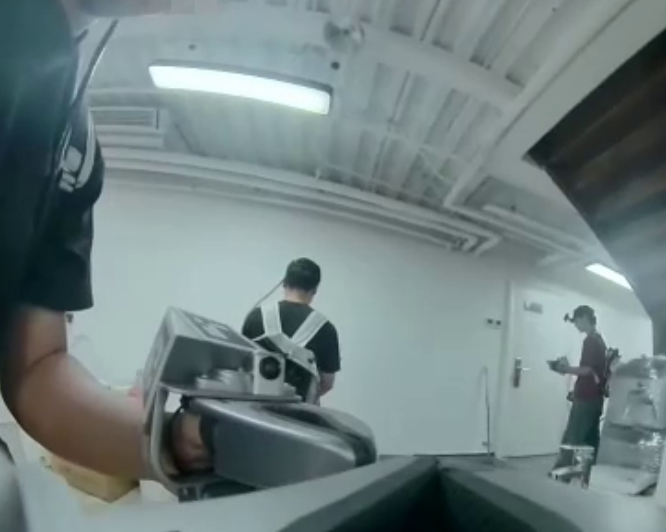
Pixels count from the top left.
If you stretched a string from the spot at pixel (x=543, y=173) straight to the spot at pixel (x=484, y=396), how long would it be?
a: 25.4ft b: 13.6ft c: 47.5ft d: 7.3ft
d
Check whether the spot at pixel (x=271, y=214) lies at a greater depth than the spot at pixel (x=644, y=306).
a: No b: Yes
b
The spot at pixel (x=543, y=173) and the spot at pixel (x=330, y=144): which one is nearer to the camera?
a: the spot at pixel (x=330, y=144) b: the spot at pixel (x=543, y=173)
b
